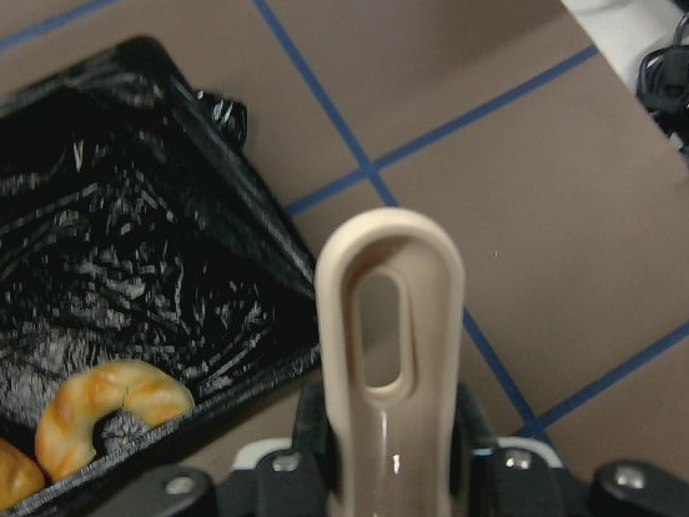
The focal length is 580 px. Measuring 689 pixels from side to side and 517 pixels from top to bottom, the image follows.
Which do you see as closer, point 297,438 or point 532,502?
point 532,502

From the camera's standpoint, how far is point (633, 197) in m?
0.48

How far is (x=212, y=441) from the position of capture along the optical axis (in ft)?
1.35

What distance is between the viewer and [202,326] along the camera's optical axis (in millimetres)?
423

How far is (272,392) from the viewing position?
0.42 meters

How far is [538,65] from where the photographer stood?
0.50 m

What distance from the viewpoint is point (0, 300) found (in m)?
0.42

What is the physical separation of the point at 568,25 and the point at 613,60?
0.370ft

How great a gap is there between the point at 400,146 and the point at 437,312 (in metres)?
0.36

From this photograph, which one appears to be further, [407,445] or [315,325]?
[315,325]

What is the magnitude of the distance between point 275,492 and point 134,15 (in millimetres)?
482

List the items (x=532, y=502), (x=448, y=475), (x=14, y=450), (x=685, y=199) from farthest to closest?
(x=685, y=199)
(x=14, y=450)
(x=448, y=475)
(x=532, y=502)

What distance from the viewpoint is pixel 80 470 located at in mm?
336

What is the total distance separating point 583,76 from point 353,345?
0.45 metres

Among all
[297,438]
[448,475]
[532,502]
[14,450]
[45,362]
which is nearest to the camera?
[532,502]

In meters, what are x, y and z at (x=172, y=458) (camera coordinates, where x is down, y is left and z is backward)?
(0.140, 0.120, -0.406)

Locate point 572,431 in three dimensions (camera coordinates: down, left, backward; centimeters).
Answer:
(12.8, -16.9, -43.0)

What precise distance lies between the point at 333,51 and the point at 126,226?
220 millimetres

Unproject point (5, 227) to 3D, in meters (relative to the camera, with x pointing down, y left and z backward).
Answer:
(-0.022, 0.244, -0.420)

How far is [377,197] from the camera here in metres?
0.46

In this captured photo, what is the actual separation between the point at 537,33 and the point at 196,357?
1.287ft

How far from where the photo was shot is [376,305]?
0.44 m

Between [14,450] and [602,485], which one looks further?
[14,450]
